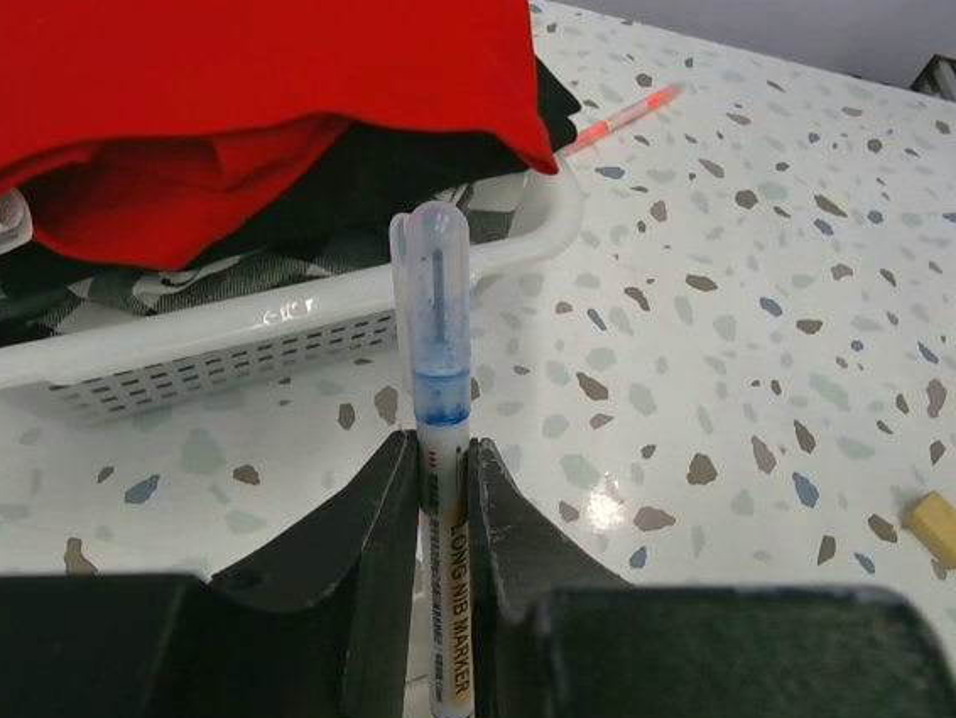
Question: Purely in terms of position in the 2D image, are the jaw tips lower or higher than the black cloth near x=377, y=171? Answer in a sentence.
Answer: In the 2D image, the jaw tips appear lower than the black cloth near x=377, y=171.

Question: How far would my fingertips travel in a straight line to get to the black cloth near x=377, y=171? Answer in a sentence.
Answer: Measured at the fingertips, my distance to the black cloth near x=377, y=171 is 4.3 inches.

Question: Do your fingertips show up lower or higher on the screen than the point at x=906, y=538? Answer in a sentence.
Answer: The fingertips are higher in the camera image.

